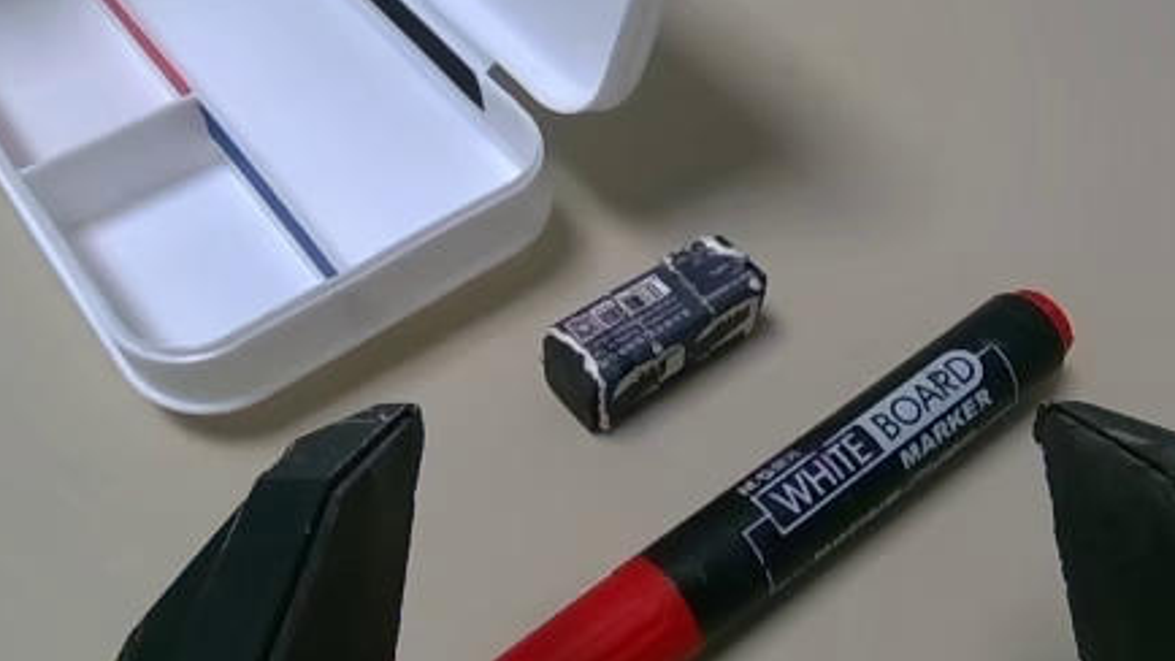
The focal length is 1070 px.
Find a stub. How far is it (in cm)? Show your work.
Pixel: (656, 331)
Endpoints: (558, 394), (751, 259)
Span in the image = sqrt((751 - 558)**2 + (394 - 259)**2) = 236 px
Physical span ~ 4.5 cm
Distance from the camera = focal length * physical span / span in the image = 1070 * 4.5 / 236 = 20.4 cm
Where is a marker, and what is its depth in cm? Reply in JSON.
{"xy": [775, 516], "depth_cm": 16.9}
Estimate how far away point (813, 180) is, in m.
0.231
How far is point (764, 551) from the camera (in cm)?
16.7
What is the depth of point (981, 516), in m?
0.185
